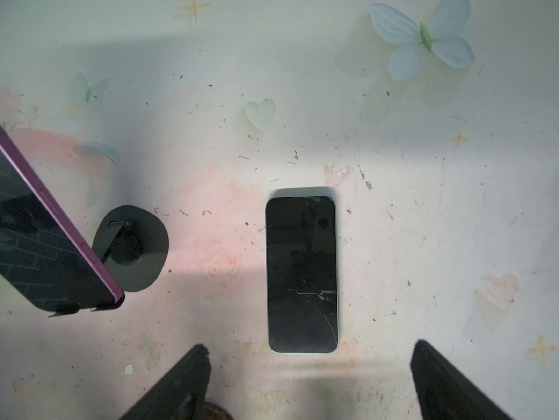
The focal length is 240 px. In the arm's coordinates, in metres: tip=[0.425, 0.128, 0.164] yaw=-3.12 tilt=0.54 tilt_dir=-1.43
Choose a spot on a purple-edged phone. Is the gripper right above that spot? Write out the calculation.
Purple-edged phone: at (57, 283)
Going straight down, the gripper lands at: (315, 285)
Gap right in the image ≈ -0.200 m
Gap up in the image ≈ 0.011 m
Image right, in the arm's axes = (cos(yaw), sin(yaw)) = (cos(-3.12), sin(-3.12)) = (-1.000, -0.022)
Image up, in the arm's axes = (-sin(yaw), cos(yaw)) = (0.022, -1.000)
Move = gap right × image right + gap up × image up = -0.200 × (-1.000, -0.022) + 0.011 × (0.022, -1.000) = (0.200, -0.007) m
Goal = tip + move = (0.425, 0.128) + (0.200, -0.007) = (0.625, 0.121) m
Length of the move = √(0.200² + (-0.007)²) = 0.200 m
Lined up (within 0.02 m)? 0.200 ≥ 0.02, so no
